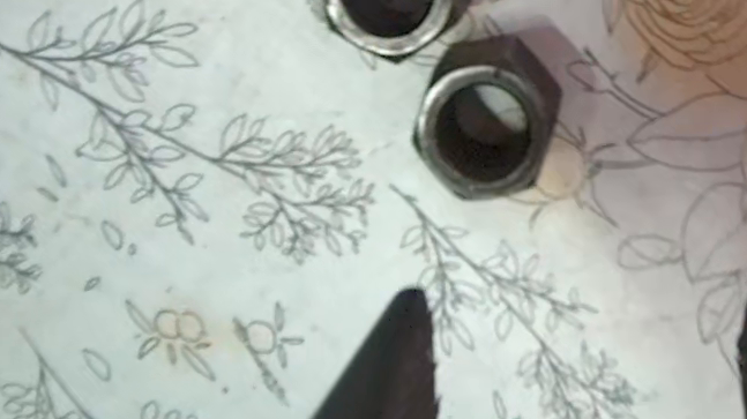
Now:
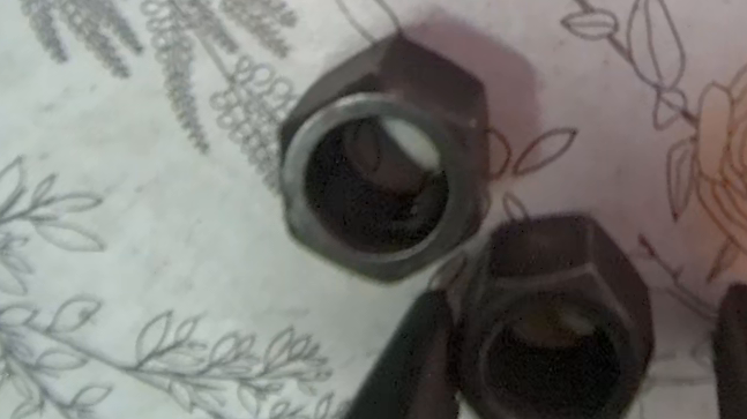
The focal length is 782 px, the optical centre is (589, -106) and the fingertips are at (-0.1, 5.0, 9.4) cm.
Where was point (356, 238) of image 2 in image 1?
[374, 29]
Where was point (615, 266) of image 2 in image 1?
[562, 61]
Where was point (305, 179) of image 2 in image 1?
out of view
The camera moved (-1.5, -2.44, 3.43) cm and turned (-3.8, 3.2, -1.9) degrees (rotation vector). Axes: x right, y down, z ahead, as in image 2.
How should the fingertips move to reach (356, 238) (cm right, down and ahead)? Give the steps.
In image 1: (374, 29)
Lens distortion: small
Corrected for the turn = (374, 29) rotated by (3.8, -3.2, 1.9) degrees = (325, -30)
Shift in y = -30 − 238 = -268 px
Pixels from centre = -30 − (-106) = 76 px
Depth = (focal length × move down − pixels from centre × move ahead) / shift = (782 × (-2.44) − 76 × 3.43) / (-268) = (-1908.08 − 260.68) / (-268) = -2168.76 / (-268) = 8.1 cm
Right of the camera ≈ -2.4 cm
Down from the camera ≈ 3.3 cm
From the fingertips = (right, down, depth) − fingertips = (-2.4, 3.3, 8.1) − (-0.1, 5.0, 9.4) = (-2.3, -1.7, -1.3) cm
Between the fingers? no
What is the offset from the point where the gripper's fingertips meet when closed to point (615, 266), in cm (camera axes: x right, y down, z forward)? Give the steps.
In image 1: (562, 61)
Lens distortion: small
Corrected for the turn = (562, 61) rotated by (3.8, -3.2, 1.9) degrees = (514, 6)
Shift in y = 6 − 266 = -260 px
Pixels from centre = 6 − (-106) = 112 px
Depth = (focal length × move down − pixels from centre × move ahead) / shift = (782 × (-2.44) − 112 × 3.43) / (-260) = (-1908.08 − 384.16) / (-260) = -2292.24 / (-260) = 8.8 cm
Right of the camera ≈ 0.3 cm
Down from the camera ≈ 3.9 cm
From the fingertips = (right, down, depth) − fingertips = (0.3, 3.9, 8.8) − (-0.1, 5.0, 9.4) = (0.4, -1.1, -0.6) cm
Between the fingers? maybe
